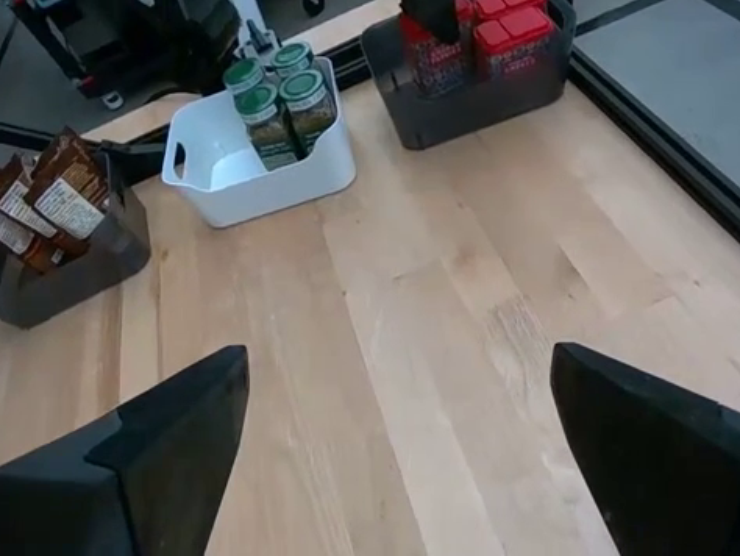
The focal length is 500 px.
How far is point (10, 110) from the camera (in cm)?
284.3
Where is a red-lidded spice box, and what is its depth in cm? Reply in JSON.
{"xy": [511, 39], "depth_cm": 46.3}
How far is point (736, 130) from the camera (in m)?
1.429
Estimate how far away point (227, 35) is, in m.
0.569
